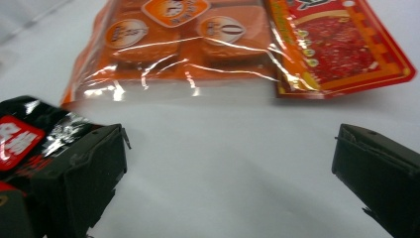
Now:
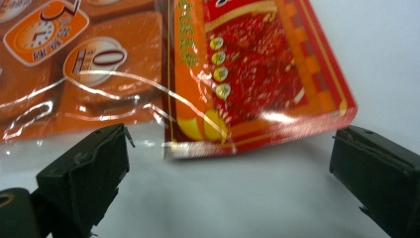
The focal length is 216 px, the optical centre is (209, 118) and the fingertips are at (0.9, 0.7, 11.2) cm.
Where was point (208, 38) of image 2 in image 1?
[295, 30]
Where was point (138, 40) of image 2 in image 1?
[250, 21]
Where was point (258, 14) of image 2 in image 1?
[334, 17]
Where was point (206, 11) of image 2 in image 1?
[291, 12]
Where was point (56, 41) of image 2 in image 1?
[187, 14]
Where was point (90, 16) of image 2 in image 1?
[210, 2]
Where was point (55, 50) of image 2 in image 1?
[188, 19]
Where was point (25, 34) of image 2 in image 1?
[159, 7]
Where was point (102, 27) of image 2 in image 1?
[221, 10]
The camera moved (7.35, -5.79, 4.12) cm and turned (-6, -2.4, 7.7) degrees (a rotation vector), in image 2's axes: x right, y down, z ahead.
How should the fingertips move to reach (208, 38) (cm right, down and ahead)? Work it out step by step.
Match in image 1: (295, 30)
Lens distortion: small
Corrected for the turn = (295, 30) rotated by (6, 2.4, -7.7) degrees = (295, -12)
Shift in x = 295 - 208 = 87 px
Pixels from centre = 295 - 209 = 86 px
Depth = (focal length * move right - pixels from centre * move ahead) / shift = (216 * 7.35 - 86 * 4.12) / 87 = (1587.6 - 354.32) / 87 = 1233.28 / 87 = 14.2 cm
Right of the camera = (x - centre x) * depth / focal length = (208 - 209) * 14.2 / 216 = -0.1 cm
Down from the camera = (y - centre y) * depth / focal length = (38 - 118) * 14.2 / 216 = -5.3 cm
Offset = (right, down, depth) - fingertips = (-0.1, -5.3, 14.2) - (0.9, 0.7, 11.2) = (-1.0, -6.0, 3.0) cm
Between the fingers? no
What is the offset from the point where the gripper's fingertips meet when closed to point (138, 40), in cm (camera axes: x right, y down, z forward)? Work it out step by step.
Match in image 1: (250, 21)
Lens distortion: small
Corrected for the turn = (250, 21) rotated by (6, 2.4, -7.7) degrees = (246, -14)
Shift in x = 246 - 138 = 108 px
Pixels from centre = 246 - 209 = 37 px
Depth = (focal length * move right - pixels from centre * move ahead) / shift = (216 * 7.35 - 37 * 4.12) / 108 = (1587.6 - 152.44) / 108 = 1435.16 / 108 = 13.3 cm
Right of the camera = (x - centre x) * depth / focal length = (138 - 209) * 13.3 / 216 = -4.4 cm
Down from the camera = (y - centre y) * depth / focal length = (40 - 118) * 13.3 / 216 = -4.8 cm
Offset = (right, down, depth) - fingertips = (-4.4, -4.8, 13.3) - (0.9, 0.7, 11.2) = (-5.3, -5.5, 2.1) cm
Between the fingers? no
